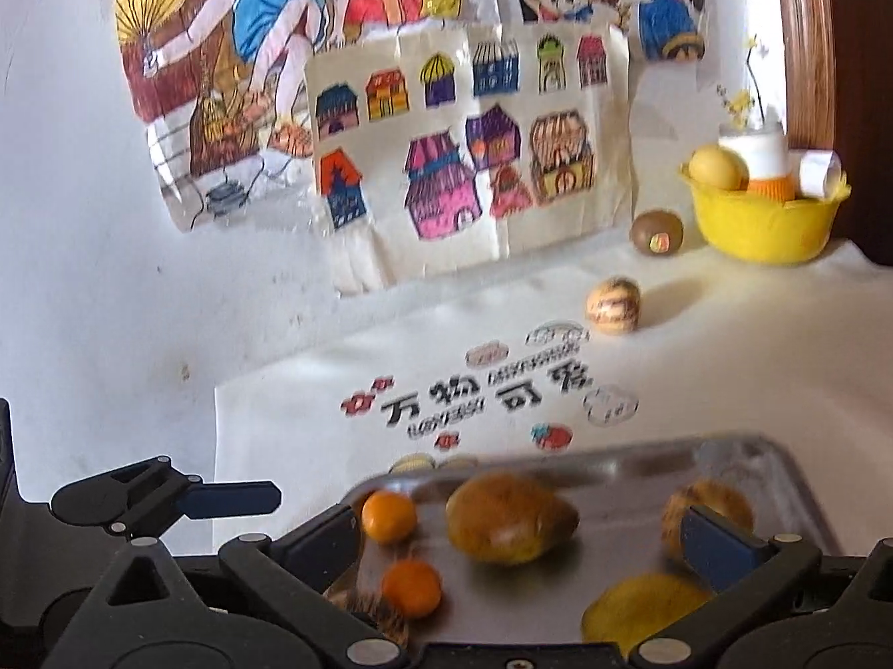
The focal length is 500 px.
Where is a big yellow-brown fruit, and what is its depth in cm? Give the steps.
Pixel: (512, 525)
Edge pixels: (444, 513), (577, 527)
Size in pixels = sqrt((577 - 444)**2 + (527 - 513)**2) = 134 px
Physical size ~ 7.5 cm
Distance = focal length * physical size / size in pixels = 500 * 7.5 / 134 = 28.0 cm
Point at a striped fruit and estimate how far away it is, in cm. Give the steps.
Pixel: (613, 305)
Edge pixels: (585, 305), (641, 305)
Size in pixels = 641 - 585 = 56 px
Physical size ~ 5.0 cm
Distance = focal length * physical size / size in pixels = 500 * 5.0 / 56 = 44.6 cm
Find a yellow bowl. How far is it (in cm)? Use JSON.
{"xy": [764, 214], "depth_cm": 45.2}
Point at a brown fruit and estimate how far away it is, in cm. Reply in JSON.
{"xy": [656, 232], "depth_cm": 54.7}
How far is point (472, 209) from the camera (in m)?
0.51
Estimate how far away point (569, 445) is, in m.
0.36
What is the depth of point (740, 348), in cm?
41.3
